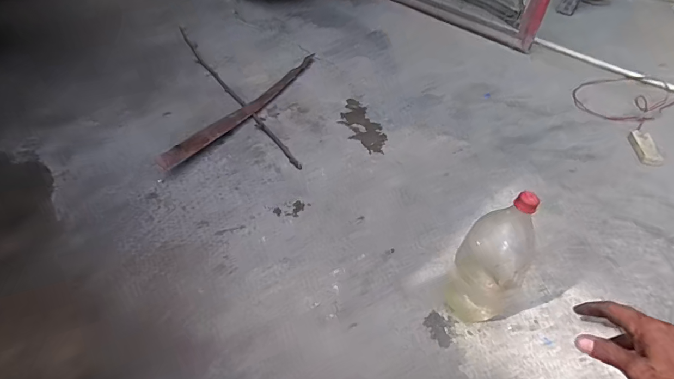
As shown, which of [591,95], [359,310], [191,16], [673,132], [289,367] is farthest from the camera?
[191,16]

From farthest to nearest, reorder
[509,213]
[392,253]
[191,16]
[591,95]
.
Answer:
[191,16] > [591,95] > [392,253] > [509,213]

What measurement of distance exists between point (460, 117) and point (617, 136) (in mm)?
443

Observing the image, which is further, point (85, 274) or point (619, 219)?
point (619, 219)

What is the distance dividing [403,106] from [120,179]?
2.682 ft

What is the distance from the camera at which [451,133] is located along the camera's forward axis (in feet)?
3.699

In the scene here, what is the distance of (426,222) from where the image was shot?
898mm

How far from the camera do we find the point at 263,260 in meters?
0.817

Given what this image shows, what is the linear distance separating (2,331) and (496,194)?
1.040 metres

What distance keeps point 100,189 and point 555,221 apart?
3.528 ft

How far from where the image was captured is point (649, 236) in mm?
894

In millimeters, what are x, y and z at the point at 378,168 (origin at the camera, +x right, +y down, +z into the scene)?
(109, -55, 1031)

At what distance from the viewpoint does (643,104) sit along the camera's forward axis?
118.5cm

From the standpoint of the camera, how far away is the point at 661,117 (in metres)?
1.163

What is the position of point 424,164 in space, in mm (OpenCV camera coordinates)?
(230, -65, 1034)

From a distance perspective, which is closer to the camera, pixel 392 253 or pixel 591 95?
pixel 392 253

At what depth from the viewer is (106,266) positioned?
79.0cm

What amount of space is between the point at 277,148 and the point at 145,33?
0.930 metres

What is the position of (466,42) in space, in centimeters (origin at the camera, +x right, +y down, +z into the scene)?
(52.5, -59.5, 158.6)

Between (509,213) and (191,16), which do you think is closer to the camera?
(509,213)

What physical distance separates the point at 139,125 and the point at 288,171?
0.479m

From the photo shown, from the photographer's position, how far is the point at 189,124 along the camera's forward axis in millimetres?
1130

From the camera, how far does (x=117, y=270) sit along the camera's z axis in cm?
78.4
